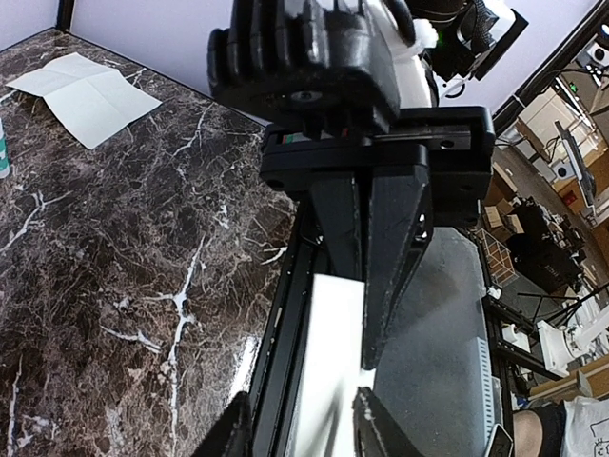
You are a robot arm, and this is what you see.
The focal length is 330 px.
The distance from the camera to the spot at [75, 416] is 9 inches.
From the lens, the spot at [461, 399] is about 19 inches away.
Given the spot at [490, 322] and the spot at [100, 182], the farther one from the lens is the spot at [490, 322].
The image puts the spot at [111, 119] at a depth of 18 inches.
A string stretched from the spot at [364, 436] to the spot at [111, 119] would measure 22 inches.
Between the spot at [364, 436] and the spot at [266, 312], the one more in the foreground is the spot at [364, 436].
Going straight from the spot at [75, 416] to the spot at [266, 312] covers 10 inches.
